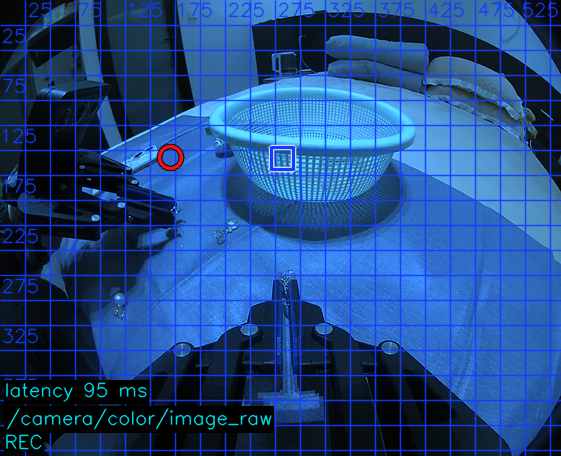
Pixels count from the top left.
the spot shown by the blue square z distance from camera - 14.4 centimetres
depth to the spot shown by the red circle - 33.2 centimetres
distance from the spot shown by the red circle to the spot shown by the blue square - 28.4 centimetres
